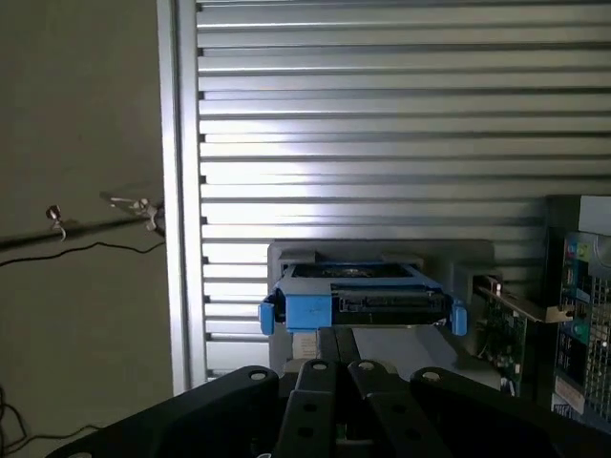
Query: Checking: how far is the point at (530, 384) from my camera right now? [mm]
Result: about 370 mm
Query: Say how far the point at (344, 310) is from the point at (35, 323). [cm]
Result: about 150.7 cm
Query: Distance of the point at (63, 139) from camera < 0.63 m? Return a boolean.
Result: false
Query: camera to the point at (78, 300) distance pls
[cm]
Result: about 129.8 cm
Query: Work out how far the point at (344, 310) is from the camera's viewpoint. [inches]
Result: about 8.5 in
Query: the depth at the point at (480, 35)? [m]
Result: about 0.343 m
